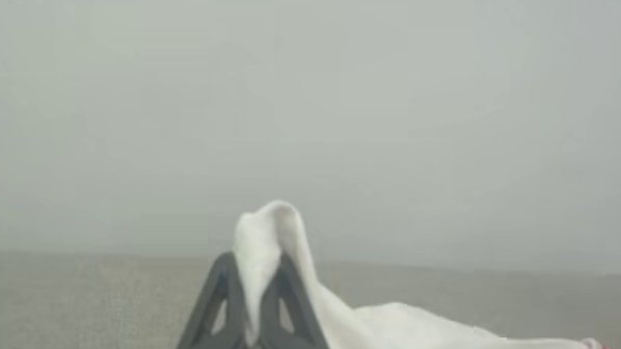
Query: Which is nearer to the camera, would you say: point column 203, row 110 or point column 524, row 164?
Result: point column 203, row 110
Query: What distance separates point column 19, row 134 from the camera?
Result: 46.9 cm
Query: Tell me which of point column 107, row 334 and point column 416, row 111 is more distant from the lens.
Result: point column 416, row 111
